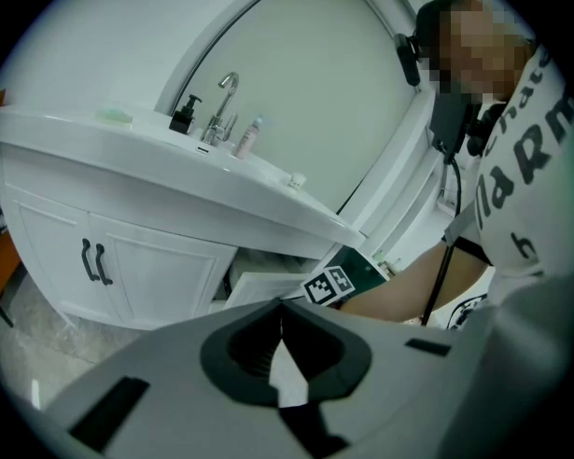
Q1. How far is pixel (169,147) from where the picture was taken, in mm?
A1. 111

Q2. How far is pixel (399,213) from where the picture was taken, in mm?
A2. 1745

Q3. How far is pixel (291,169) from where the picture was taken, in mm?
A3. 918

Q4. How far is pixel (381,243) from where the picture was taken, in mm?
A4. 1881

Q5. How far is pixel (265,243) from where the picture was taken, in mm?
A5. 303

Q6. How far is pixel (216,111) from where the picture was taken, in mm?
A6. 529

